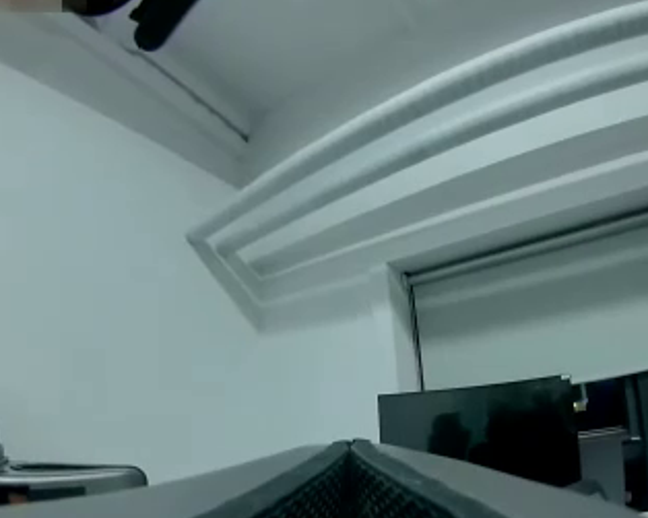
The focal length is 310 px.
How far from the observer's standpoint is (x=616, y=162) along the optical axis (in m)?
0.878

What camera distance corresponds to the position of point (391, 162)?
3.601 ft

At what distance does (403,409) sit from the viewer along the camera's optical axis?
0.915 metres

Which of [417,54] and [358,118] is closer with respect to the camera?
[358,118]

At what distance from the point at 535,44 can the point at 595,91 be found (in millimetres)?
287

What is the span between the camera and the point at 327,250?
1.616 meters

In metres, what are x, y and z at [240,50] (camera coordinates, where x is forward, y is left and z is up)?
(1.878, 0.573, 1.385)

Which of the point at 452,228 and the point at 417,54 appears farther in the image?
the point at 417,54

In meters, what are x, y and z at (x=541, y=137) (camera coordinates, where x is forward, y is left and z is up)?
(0.980, -0.806, 0.479)

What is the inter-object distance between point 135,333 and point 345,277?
974 millimetres

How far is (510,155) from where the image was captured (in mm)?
1031

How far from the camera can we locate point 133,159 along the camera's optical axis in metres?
1.432

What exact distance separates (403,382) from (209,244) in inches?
47.65

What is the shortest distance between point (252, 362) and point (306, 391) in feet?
1.220

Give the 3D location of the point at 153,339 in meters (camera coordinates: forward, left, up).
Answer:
(1.258, 0.747, -0.337)

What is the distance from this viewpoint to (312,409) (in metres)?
1.355

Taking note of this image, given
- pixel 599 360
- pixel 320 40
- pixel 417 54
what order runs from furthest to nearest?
1. pixel 320 40
2. pixel 417 54
3. pixel 599 360

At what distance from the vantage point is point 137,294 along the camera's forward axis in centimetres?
126.6

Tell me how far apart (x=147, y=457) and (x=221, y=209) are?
1088 millimetres

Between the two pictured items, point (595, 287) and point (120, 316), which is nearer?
point (595, 287)

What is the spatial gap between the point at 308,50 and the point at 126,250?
1630mm

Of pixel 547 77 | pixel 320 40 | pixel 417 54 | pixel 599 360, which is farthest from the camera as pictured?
pixel 320 40

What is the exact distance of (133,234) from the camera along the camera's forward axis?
1.333 meters
